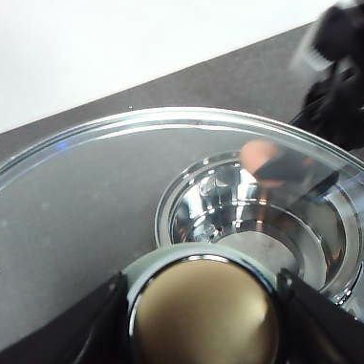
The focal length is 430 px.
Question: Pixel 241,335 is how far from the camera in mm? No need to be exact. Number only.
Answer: 104

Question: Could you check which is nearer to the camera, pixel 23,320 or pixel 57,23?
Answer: pixel 23,320

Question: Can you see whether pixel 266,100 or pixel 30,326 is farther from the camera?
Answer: pixel 266,100

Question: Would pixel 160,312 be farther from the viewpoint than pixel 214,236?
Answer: Nope.

